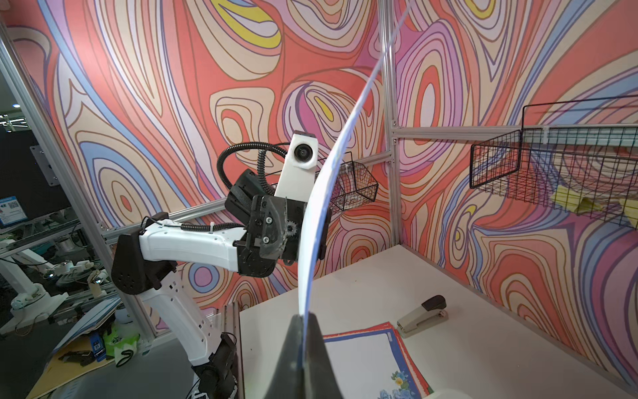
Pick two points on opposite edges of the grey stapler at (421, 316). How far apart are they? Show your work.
Actual size ≈ 15.2 cm
Edge pixels: (397, 329), (446, 304)
Size in pixels = √((446 − 397)² + (329 − 304)²) = 55 px
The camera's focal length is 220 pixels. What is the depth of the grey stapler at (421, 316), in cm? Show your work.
Distance = focal length × actual size / size in pixels = 220 × 15.2 / 55 = 60.8 cm
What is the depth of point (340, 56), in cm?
76.1
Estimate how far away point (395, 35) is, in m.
0.743
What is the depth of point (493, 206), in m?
0.625
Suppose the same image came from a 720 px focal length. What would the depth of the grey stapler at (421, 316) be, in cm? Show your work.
Distance = focal length × actual size / size in pixels = 720 × 15.2 / 55 = 199.0 cm
